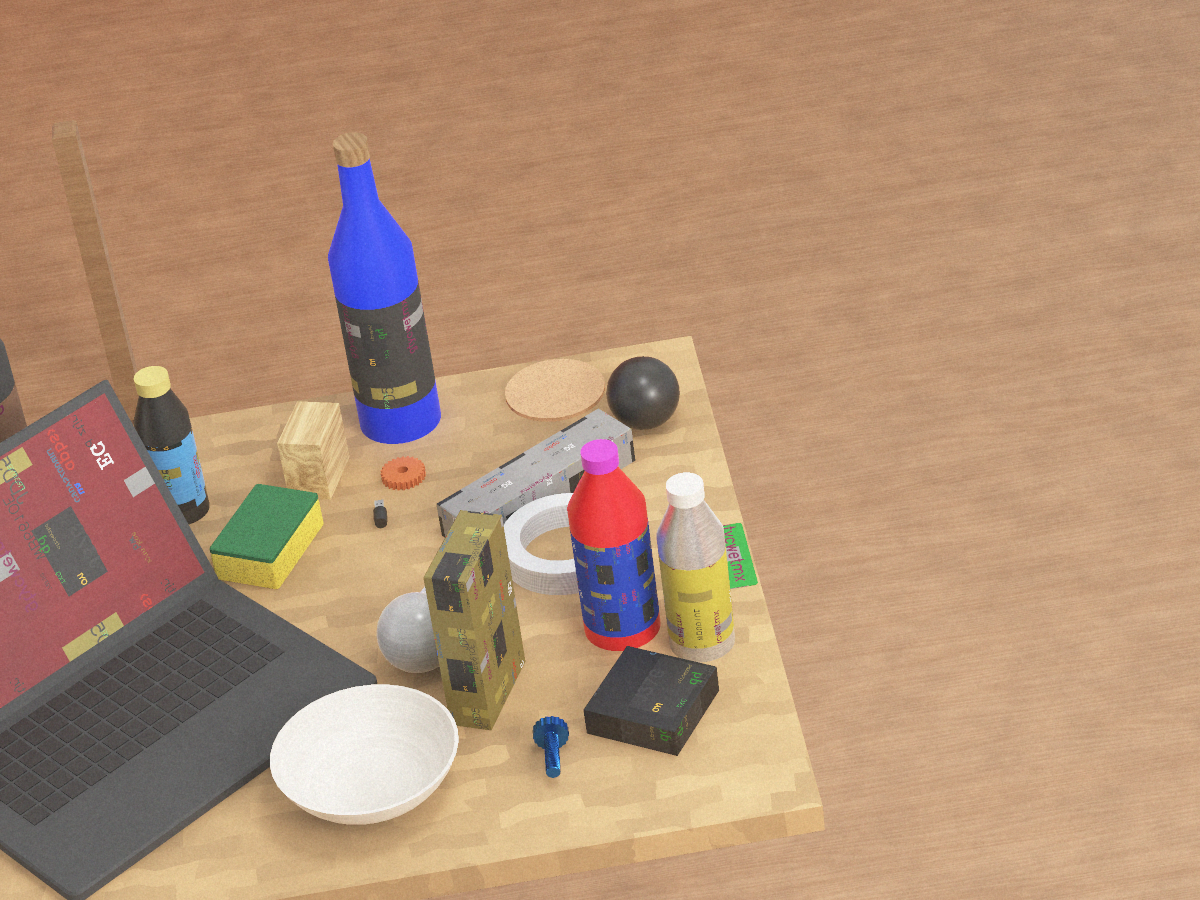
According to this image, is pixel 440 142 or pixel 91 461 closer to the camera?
pixel 91 461

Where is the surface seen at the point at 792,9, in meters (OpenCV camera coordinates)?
(0.307, -0.703, 4.808)

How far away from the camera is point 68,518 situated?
2.54 metres

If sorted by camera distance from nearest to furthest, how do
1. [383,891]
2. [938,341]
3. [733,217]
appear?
[383,891], [938,341], [733,217]

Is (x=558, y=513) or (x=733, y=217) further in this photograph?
(x=733, y=217)

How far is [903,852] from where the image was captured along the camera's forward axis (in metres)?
3.29

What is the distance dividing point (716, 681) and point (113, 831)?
0.49 meters

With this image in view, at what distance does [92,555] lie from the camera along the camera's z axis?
100.41 inches

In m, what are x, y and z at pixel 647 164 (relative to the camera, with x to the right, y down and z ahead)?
(0.071, -0.425, 4.481)

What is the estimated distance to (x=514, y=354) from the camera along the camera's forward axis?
4.12 metres

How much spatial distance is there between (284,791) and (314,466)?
16.74 inches

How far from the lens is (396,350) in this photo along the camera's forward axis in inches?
106.36

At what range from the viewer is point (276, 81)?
4.80 metres

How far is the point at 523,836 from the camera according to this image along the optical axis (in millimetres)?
2335

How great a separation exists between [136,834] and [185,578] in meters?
0.30

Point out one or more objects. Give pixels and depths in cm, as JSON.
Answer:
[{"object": "bottle", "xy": [612, 553], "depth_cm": 243.4}, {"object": "gear", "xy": [403, 473], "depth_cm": 271.1}]

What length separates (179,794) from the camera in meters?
2.40

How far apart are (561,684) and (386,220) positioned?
0.46m
